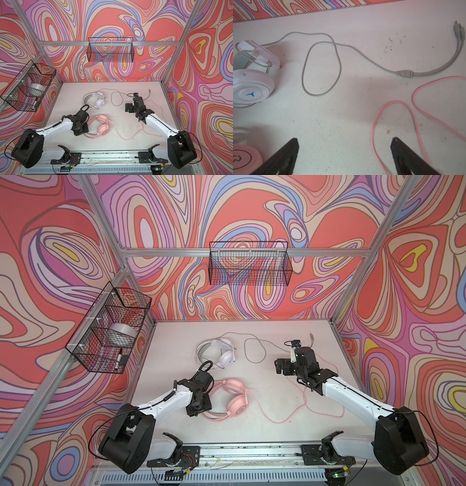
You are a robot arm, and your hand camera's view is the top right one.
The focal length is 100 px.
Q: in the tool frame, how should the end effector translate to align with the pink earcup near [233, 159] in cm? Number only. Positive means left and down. [+22.6, +12.6]
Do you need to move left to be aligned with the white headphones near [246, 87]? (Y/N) Y
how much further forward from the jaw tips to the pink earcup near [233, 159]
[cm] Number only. 5.7
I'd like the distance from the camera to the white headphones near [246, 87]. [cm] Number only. 22.3
